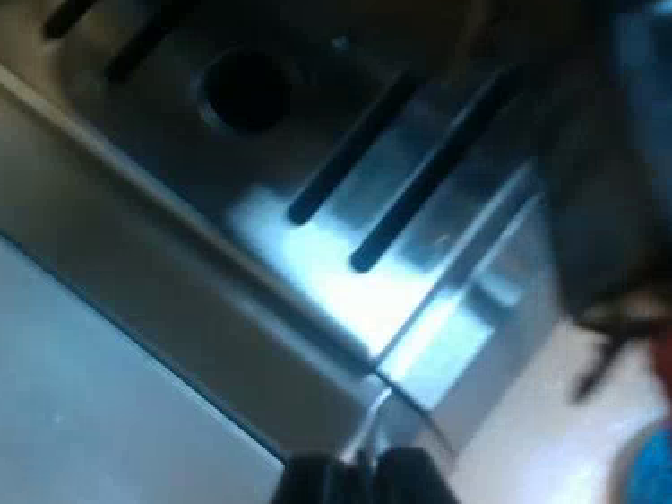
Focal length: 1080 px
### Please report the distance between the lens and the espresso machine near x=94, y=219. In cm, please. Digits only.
21.3

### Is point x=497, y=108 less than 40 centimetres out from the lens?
Yes.

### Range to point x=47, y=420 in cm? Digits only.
20.6

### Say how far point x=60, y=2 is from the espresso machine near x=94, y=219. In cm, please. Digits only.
4.6

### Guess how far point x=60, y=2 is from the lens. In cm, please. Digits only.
22.2

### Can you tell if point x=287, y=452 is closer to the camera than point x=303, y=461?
No.

